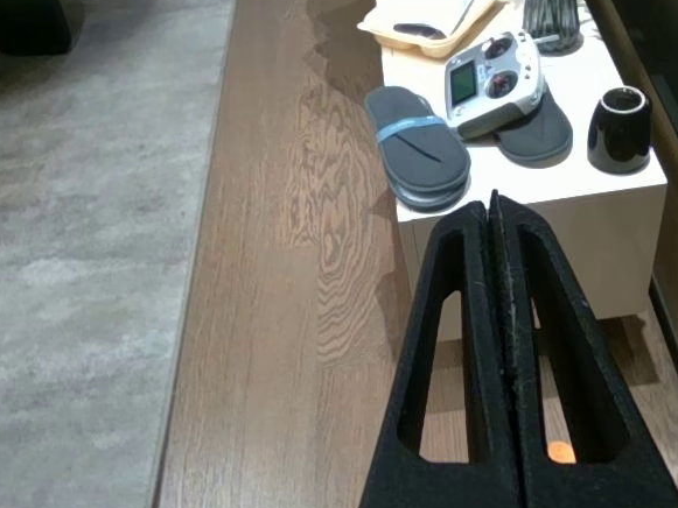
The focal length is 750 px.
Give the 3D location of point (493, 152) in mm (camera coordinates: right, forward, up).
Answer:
(224, 1091, 153)

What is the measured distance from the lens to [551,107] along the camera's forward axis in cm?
108.9

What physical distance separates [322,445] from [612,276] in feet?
1.826

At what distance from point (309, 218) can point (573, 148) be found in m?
0.713

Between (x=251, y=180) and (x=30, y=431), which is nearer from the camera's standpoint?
(x=30, y=431)

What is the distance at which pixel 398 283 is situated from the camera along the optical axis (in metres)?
1.454

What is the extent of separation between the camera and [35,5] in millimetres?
2193

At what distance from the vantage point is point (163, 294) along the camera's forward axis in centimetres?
157.6

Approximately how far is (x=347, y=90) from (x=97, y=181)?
65.2 centimetres

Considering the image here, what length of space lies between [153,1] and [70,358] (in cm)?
135.5

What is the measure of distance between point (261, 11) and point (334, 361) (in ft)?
4.296

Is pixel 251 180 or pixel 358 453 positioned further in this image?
pixel 251 180

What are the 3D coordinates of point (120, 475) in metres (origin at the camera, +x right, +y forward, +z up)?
(-0.370, 1.309, -0.375)

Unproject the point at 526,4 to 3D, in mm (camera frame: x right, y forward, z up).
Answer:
(314, 1237, 426)

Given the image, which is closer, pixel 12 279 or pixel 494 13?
pixel 494 13

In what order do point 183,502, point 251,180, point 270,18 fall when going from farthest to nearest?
point 270,18
point 251,180
point 183,502

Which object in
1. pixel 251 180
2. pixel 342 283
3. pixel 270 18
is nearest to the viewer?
pixel 342 283

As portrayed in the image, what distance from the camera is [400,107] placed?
3.786ft

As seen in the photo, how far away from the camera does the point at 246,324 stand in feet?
4.874

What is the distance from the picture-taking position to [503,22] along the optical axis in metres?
1.318

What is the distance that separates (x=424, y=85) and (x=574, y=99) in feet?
0.805

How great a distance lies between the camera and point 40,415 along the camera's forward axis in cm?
143.0

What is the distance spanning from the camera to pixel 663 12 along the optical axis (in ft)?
3.661
